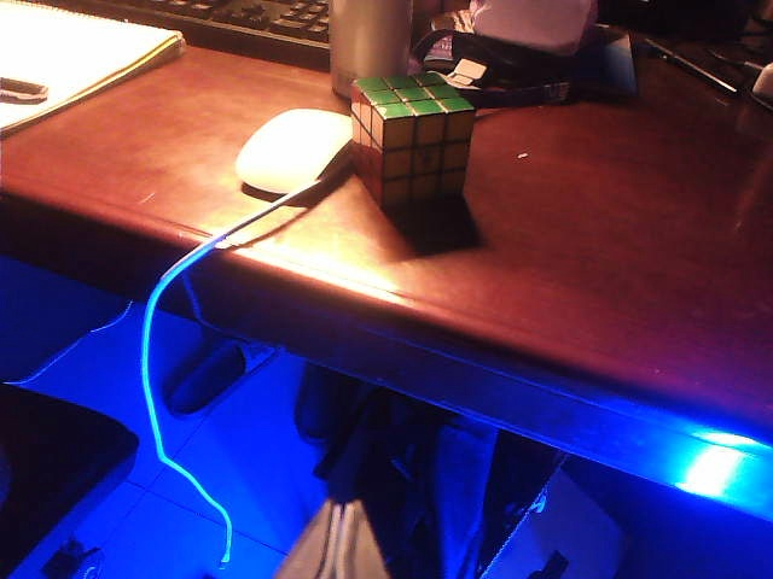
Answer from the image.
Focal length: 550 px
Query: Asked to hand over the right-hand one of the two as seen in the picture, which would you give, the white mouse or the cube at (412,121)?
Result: the cube
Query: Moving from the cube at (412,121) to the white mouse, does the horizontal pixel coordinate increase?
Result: no
